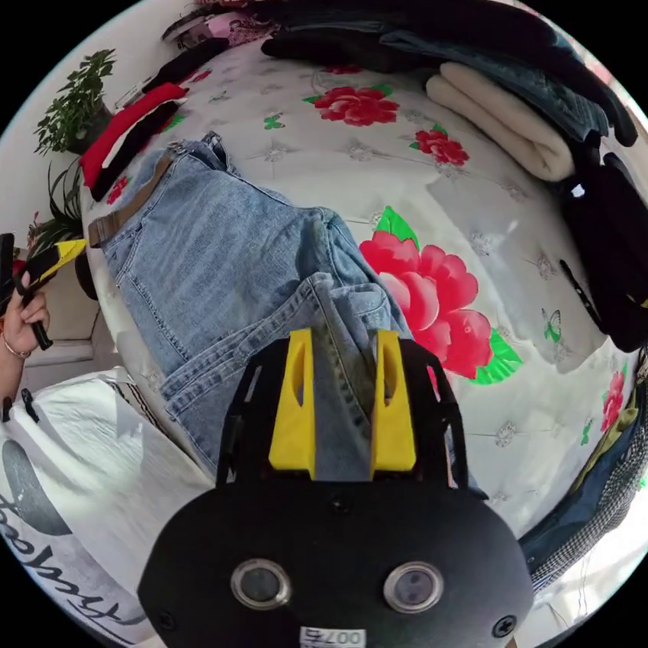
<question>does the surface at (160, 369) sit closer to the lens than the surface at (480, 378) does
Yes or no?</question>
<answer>no</answer>
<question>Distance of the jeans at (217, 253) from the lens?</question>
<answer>approx. 19.3 cm</answer>
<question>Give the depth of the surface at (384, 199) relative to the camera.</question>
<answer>approx. 20.4 cm</answer>
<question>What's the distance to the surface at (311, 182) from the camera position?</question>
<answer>approx. 21.6 cm</answer>
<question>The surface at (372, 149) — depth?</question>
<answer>approx. 21.2 cm</answer>
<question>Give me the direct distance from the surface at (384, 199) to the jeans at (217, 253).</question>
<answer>approx. 18.2 cm</answer>
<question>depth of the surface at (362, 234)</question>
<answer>approx. 20.4 cm</answer>
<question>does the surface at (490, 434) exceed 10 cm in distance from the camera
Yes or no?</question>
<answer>yes</answer>
